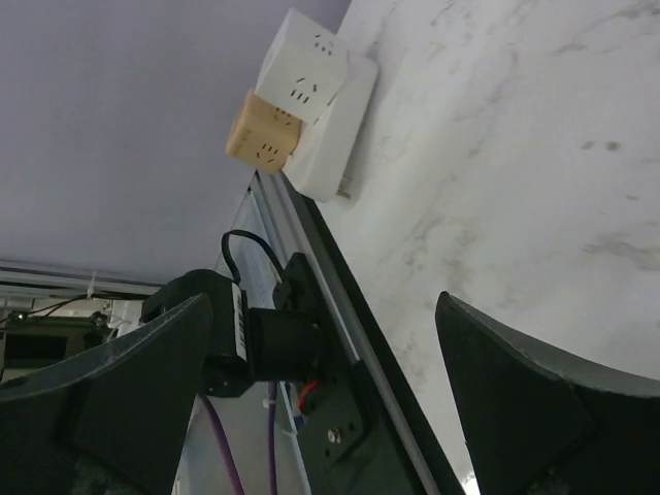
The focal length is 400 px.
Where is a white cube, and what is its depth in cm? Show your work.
Pixel: (305, 64)
Edges: (282, 110), (325, 29)
Span in pixels = √((325 − 282)² + (110 − 29)²) = 92 px
Actual span ≈ 7.8 cm
Distance from the camera = focal length × actual span ÷ span in pixels = 400 × 7.8 ÷ 92 = 33.9 cm
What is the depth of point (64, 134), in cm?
48.1
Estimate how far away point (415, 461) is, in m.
0.262
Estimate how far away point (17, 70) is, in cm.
42.5
